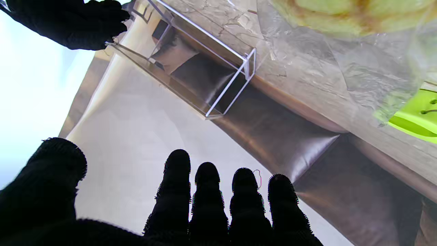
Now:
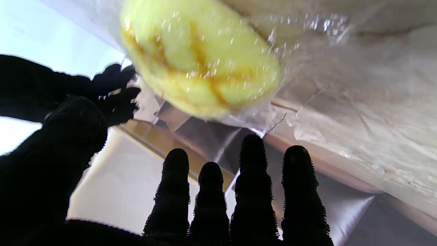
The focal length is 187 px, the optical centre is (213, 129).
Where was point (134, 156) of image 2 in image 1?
[130, 96]
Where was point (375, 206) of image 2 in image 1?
[338, 143]
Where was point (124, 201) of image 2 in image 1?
[121, 134]
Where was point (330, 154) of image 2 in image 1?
[305, 88]
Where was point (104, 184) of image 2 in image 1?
[102, 120]
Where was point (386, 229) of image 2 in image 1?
[342, 161]
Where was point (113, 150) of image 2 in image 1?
[111, 90]
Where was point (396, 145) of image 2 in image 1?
[329, 29]
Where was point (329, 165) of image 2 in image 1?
[307, 107]
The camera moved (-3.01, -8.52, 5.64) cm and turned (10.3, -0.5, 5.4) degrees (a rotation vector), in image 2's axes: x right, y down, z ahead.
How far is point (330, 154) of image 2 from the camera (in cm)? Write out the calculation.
In image 1: (305, 88)
Lens distortion: small
Without the rotation = (305, 88) rotated by (-10.3, 0.5, -5.4) degrees = (302, 114)
Disparity in y = 114 - 154 = -40 px
Pixels from centre = 114 - 129 = -15 px
Depth = (focal length × move down - pixels from centre × move ahead) / disparity = (187 × (-8.52) - (-15) × 5.64) / (-40) = (-1593.24 - (-84.6)) / (-40) = -1508.64 / (-40) = 37.7 cm
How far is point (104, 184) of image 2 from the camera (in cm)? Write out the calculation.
In image 1: (102, 120)
Lens distortion: small
Without the rotation = (102, 120) rotated by (-10.3, 0.5, -5.4) degrees = (104, 164)
Disparity in y = 164 - 184 = -20 px
Pixels from centre = 164 - 129 = 35 px
Depth = (focal length × move down - pixels from centre × move ahead) / disparity = (187 × (-8.52) - 35 × 5.64) / (-20) = (-1593.24 - 197.4) / (-20) = -1790.64 / (-20) = 89.5 cm
